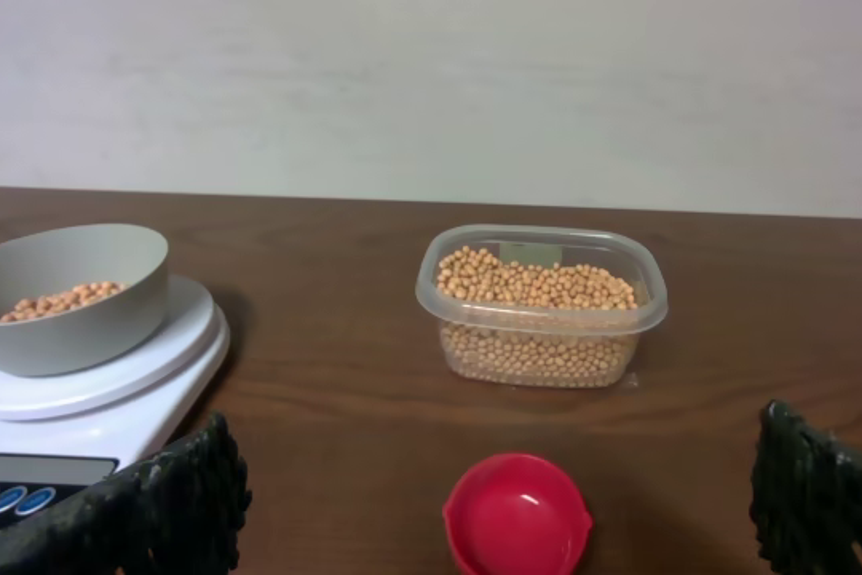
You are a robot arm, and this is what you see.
For the bowl located at (x=37, y=264) versus the scale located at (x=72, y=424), the item nearer the tool tip is the scale.
